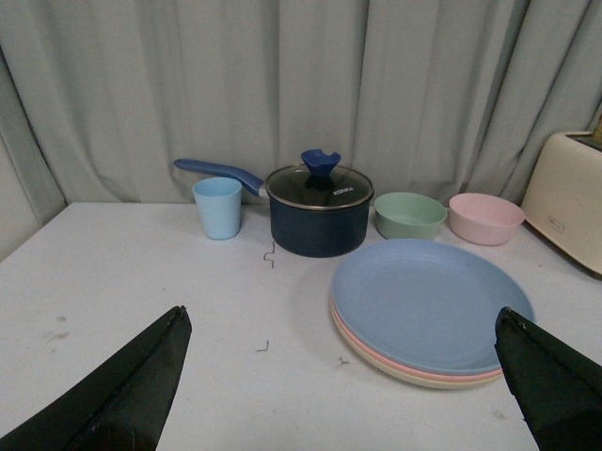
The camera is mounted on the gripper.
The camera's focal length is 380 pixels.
distance from fingertips to the blue plate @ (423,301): 0.406 m.
